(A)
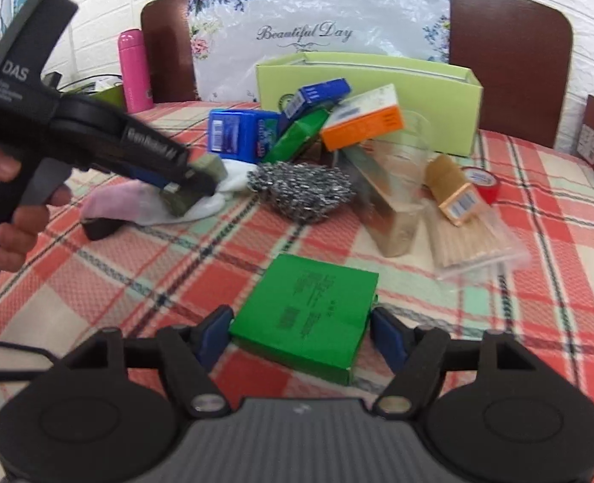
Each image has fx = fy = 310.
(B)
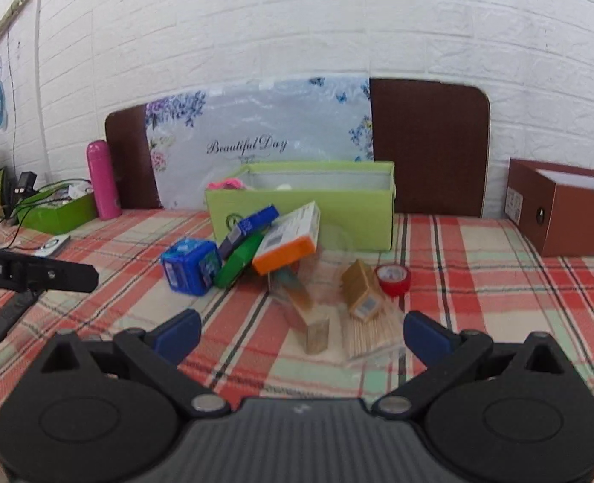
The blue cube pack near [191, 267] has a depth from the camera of 35 centimetres.
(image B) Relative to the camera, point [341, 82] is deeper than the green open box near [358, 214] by 8 centimetres.
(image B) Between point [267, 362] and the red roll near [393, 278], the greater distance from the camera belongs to the red roll near [393, 278].
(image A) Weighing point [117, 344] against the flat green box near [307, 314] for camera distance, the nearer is point [117, 344].
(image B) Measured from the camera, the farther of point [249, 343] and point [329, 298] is point [329, 298].
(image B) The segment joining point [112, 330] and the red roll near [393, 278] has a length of 33 centimetres.
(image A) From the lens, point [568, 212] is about 24 centimetres away.
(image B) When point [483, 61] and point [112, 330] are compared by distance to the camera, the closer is point [112, 330].
